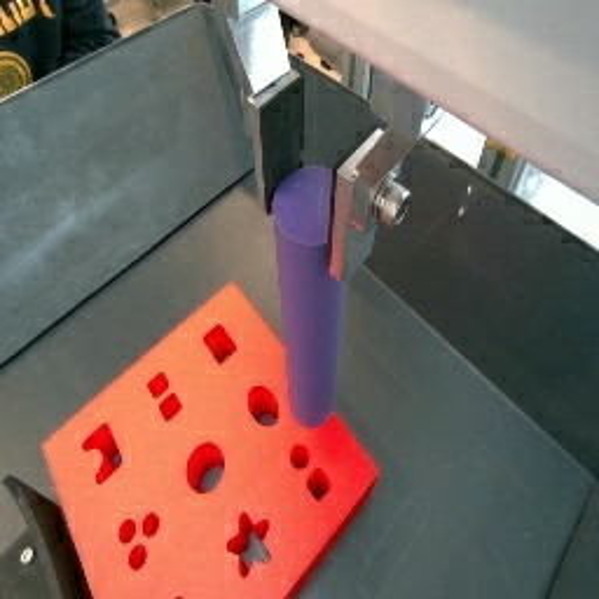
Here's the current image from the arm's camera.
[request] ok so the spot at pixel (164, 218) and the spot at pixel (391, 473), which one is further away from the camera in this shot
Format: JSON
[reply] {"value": "spot at pixel (164, 218)"}
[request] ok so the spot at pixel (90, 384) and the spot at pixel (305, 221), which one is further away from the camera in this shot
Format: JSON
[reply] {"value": "spot at pixel (90, 384)"}
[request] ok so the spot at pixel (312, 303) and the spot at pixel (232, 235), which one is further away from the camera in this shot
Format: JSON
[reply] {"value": "spot at pixel (232, 235)"}
